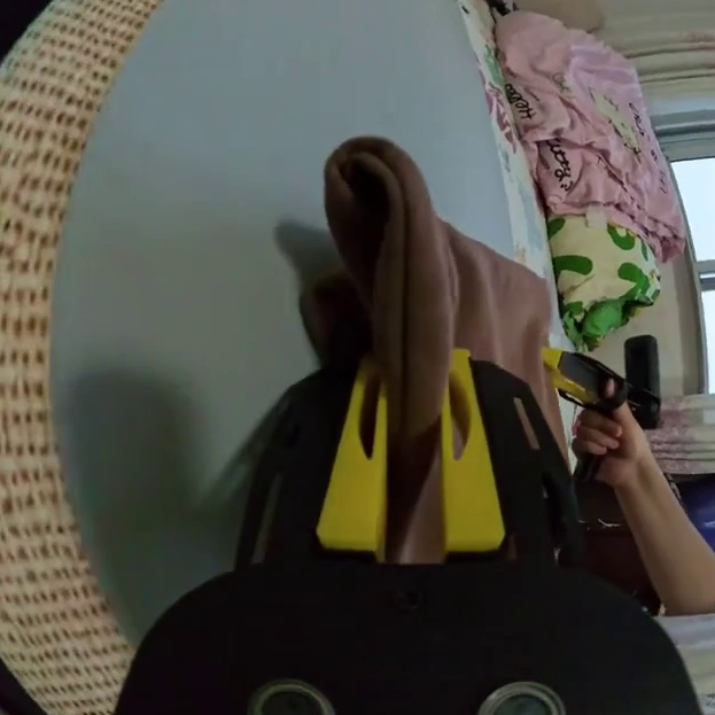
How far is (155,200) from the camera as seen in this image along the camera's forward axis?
0.087 m

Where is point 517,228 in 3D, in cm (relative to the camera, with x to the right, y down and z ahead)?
(22.9, -18.9, 40.8)

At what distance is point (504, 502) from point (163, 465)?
3.65 inches

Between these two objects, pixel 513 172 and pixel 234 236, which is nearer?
pixel 234 236

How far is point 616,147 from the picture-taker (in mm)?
522

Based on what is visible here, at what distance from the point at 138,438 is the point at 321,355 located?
7.5cm

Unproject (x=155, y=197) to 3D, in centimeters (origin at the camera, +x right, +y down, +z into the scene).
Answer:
(-6.8, -5.0, 8.7)

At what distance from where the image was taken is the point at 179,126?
9.3 centimetres

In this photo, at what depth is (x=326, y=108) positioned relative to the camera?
0.477ft

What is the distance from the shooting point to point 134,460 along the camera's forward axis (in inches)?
3.07

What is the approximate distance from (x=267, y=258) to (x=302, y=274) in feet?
0.054

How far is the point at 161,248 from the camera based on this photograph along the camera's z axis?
89 mm

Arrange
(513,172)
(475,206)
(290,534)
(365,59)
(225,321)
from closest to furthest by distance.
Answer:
1. (290,534)
2. (225,321)
3. (365,59)
4. (475,206)
5. (513,172)

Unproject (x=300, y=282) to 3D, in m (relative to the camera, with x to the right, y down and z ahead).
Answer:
(-0.024, -0.030, 0.128)

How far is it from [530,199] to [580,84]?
463mm

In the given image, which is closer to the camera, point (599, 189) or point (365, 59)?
point (365, 59)

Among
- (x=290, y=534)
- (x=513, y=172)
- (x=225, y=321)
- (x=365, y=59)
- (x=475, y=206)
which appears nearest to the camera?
(x=290, y=534)

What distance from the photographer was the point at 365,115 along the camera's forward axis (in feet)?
0.553

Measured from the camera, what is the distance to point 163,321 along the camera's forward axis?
0.292ft

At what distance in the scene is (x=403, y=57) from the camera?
20.7 cm

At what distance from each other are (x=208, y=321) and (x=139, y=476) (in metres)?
0.051

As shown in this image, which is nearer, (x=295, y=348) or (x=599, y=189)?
(x=295, y=348)

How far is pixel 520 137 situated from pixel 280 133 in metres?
0.678
